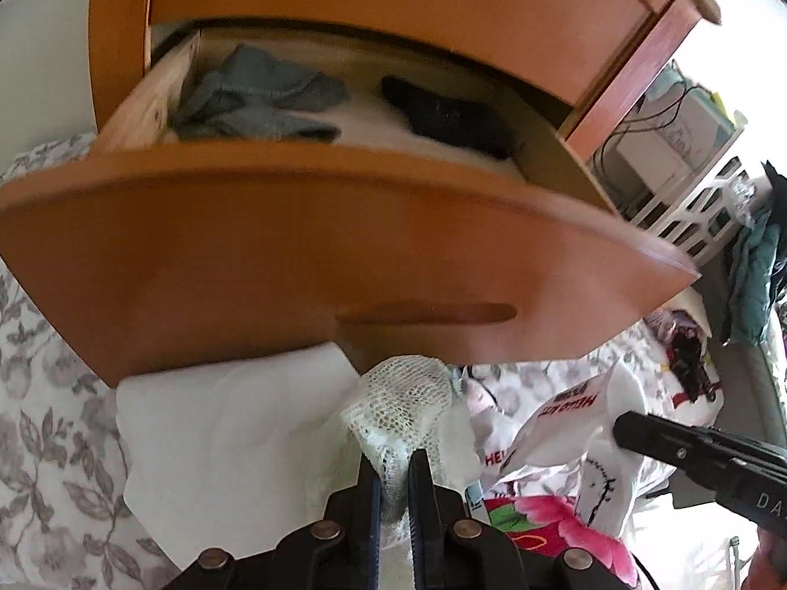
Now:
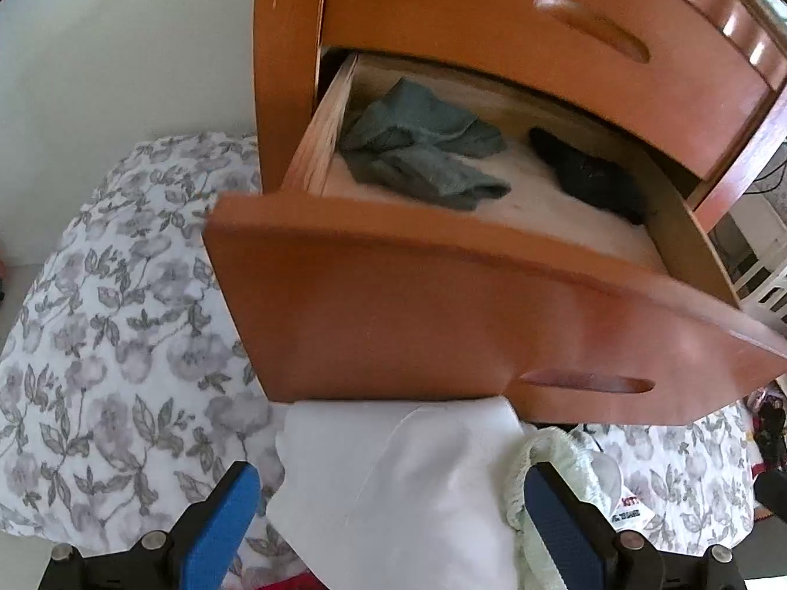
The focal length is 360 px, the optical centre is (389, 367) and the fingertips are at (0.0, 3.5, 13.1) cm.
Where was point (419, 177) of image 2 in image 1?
[238, 134]
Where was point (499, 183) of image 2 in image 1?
[328, 126]
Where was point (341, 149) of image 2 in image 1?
[173, 125]
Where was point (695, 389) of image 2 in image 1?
[575, 307]
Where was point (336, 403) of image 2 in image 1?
[161, 374]
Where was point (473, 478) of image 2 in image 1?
[295, 435]
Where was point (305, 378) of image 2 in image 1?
[125, 352]
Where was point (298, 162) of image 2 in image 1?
[103, 135]
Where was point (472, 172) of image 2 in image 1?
[299, 121]
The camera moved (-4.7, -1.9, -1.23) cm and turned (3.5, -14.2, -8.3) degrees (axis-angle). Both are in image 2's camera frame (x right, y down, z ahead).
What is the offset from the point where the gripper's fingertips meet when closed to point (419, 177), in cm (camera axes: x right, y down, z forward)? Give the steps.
Match in image 1: (238, 134)
Lens distortion: too large to triangulate
Estimated depth ≈ 21.2 cm
Right of the camera ≈ 1.9 cm
Down from the camera ≈ -12.5 cm
From the fingertips = (right, down, depth) − fingertips = (1.9, -12.5, 21.2) − (0.0, 3.5, 13.1) = (1.9, -16.0, 8.1) cm
Between the fingers? no
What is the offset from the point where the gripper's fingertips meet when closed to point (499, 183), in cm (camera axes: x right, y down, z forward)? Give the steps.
Match in image 1: (328, 126)
Lens distortion: too large to triangulate
Estimated depth ≈ 22.0 cm
Right of the camera ≈ 7.7 cm
Down from the camera ≈ -12.9 cm
From the fingertips = (right, down, depth) − fingertips = (7.7, -12.9, 22.0) − (0.0, 3.5, 13.1) = (7.7, -16.4, 8.9) cm
Between the fingers? no
